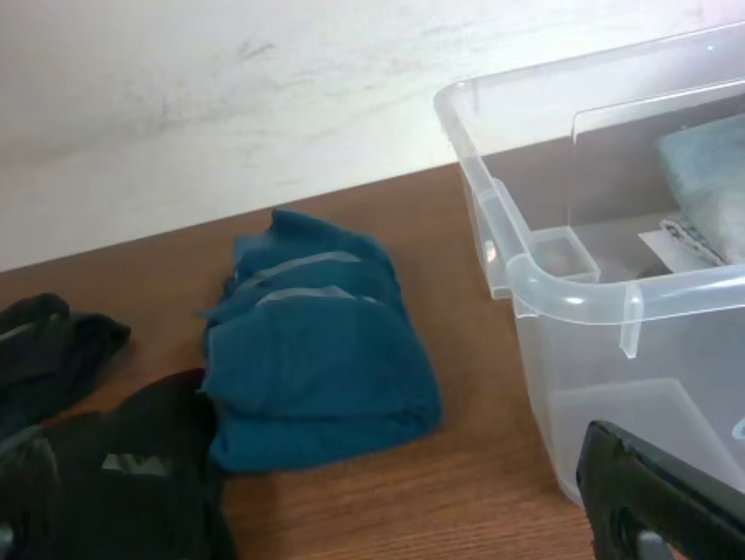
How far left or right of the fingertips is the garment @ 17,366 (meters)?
left: 0.224 meters
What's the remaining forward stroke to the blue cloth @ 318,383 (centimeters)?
about 15.0 centimeters
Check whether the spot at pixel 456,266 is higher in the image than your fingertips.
yes
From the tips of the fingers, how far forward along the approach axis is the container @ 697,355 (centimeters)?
about 7.7 centimeters
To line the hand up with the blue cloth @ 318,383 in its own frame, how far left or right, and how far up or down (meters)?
left: 0.002 meters and down: 0.105 meters
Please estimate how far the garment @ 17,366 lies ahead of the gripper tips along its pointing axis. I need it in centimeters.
about 24.6 centimeters
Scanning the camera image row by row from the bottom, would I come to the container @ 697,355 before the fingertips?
no
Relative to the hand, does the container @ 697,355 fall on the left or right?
right
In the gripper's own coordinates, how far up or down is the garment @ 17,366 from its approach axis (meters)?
down: 0.168 meters
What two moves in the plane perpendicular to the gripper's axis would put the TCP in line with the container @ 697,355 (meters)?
right: 0.126 meters and down: 0.034 meters
